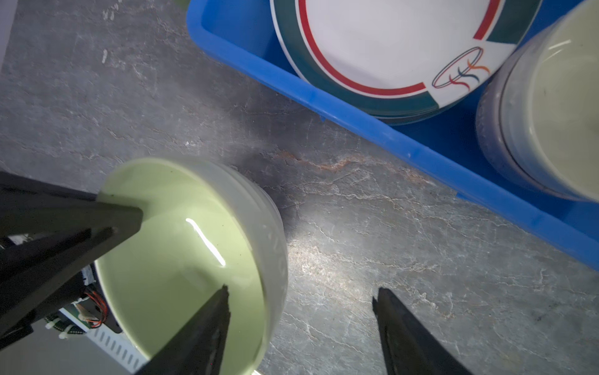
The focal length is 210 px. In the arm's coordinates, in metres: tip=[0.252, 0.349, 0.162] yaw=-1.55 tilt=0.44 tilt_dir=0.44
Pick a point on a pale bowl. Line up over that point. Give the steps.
Pale bowl: pixel (551, 97)
Going straight down, the gripper lands at: (325, 218)
Gap right in the picture ≈ 0.127 m
Gap up in the picture ≈ 0.090 m
Picture right, in the arm's axes = (cos(yaw), sin(yaw)) = (cos(-1.55), sin(-1.55)) = (0.021, -1.000)
Picture up, in the arm's axes = (-sin(yaw), cos(yaw)) = (1.000, 0.021)
Move = gap right × picture right + gap up × picture up = 0.127 × (0.021, -1.000) + 0.090 × (1.000, 0.021) = (0.093, -0.125) m
New position = tip + move = (0.252, 0.349) + (0.093, -0.125) = (0.345, 0.224) m
Distance to move = √(0.093² + (-0.125)²) = 0.156 m
Lined up already (within 0.02 m)? 0.156 ≥ 0.02, so no
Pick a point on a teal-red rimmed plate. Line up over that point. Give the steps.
Teal-red rimmed plate: pixel (389, 42)
Going straight down, the gripper lands at: (325, 218)
Gap right in the picture ≈ 0.056 m
Gap up in the picture ≈ 0.155 m
Picture right, in the arm's axes = (cos(yaw), sin(yaw)) = (cos(-1.55), sin(-1.55)) = (0.021, -1.000)
Picture up, in the arm's axes = (-sin(yaw), cos(yaw)) = (1.000, 0.021)
Move = gap right × picture right + gap up × picture up = 0.056 × (0.021, -1.000) + 0.155 × (1.000, 0.021) = (0.156, -0.053) m
New position = tip + move = (0.252, 0.349) + (0.156, -0.053) = (0.408, 0.296) m
Distance to move = √(0.156² + (-0.053)²) = 0.165 m
Lined up already (within 0.02 m)? 0.165 ≥ 0.02, so no
